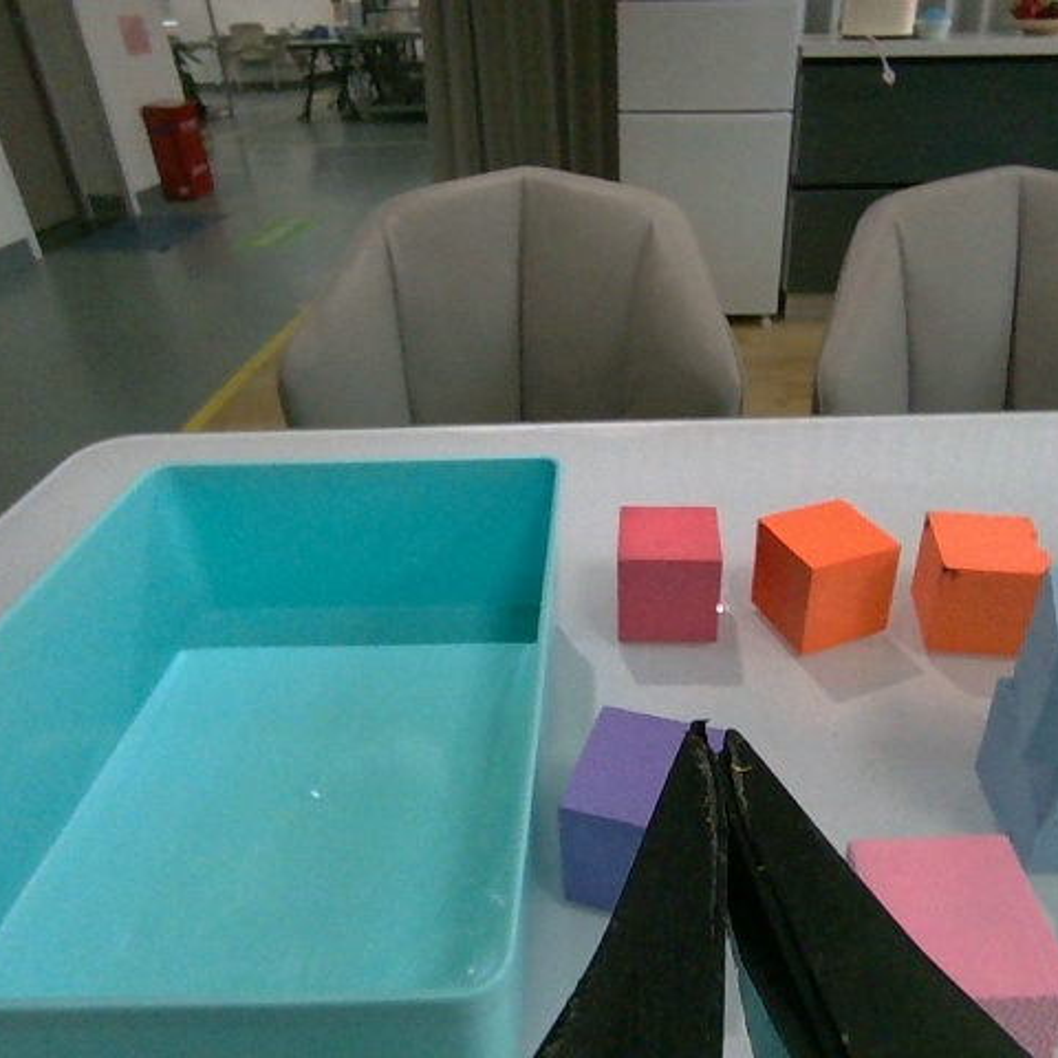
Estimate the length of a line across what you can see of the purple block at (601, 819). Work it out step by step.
Actual size ≈ 8.3 cm
Edges: (569, 901), (644, 715)
Size in the image = √((644 - 569)² + (901 - 715)²) = 201 px
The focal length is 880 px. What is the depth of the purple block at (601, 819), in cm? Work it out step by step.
Distance = focal length · actual size / size in the image = 880 · 8.3 / 201 = 36.3 cm
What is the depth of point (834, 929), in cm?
6.8
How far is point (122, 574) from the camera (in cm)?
46.4
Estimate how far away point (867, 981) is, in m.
0.06
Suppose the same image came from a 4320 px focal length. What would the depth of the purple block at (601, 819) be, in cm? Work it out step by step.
Distance = focal length · actual size / size in the image = 4320 · 8.3 / 201 = 178.4 cm
